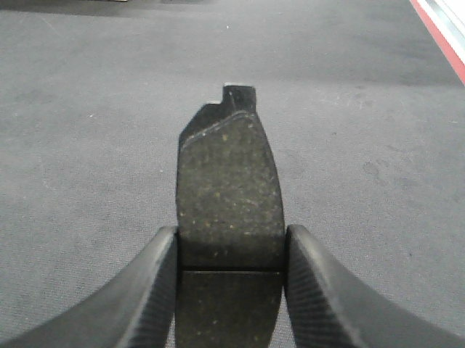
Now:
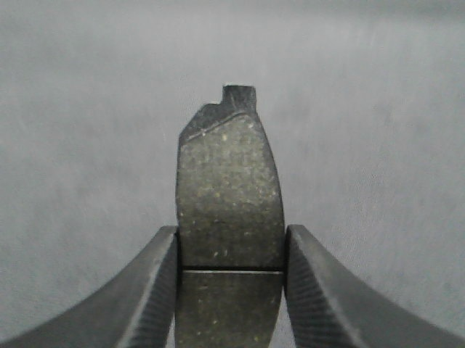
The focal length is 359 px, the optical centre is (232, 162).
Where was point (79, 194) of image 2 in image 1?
[95, 247]
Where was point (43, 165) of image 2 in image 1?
[63, 221]
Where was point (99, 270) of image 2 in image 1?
hidden
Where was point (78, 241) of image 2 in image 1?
[92, 292]
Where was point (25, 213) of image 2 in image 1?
[44, 265]
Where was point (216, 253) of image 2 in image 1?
moved
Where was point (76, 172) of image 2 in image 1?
[93, 227]
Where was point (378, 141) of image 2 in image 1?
[370, 196]
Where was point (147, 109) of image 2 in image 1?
[159, 168]
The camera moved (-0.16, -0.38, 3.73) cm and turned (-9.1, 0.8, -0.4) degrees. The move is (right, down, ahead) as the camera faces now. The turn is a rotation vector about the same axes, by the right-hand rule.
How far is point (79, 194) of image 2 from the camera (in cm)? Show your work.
In image 1: (95, 247)
Lens distortion: small
With the camera's turn undone = (95, 247) rotated by (9.1, -0.8, 0.4) degrees = (92, 188)
Parallax in x = 92 - 79 = 13 px
Pixels from centre = 92 - 232 = -140 px
Depth = (focal length * move right - pixels from centre * move ahead) / parallax = (359 * (-0.16) - (-140) * 3.73) / 13 = (-57.44 - (-522.2)) / 13 = 464.76 / 13 = 35.8 cm
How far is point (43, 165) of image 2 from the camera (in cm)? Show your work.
In image 1: (63, 221)
Lens distortion: small
With the camera's turn undone = (63, 221) rotated by (9.1, -0.8, 0.4) degrees = (59, 162)
Parallax in x = 59 - 43 = 16 px
Pixels from centre = 59 - 232 = -173 px
Depth = (focal length * move right - pixels from centre * move ahead) / parallax = (359 * (-0.16) - (-173) * 3.73) / 16 = (-57.44 - (-645.29)) / 16 = 587.85 / 16 = 36.7 cm
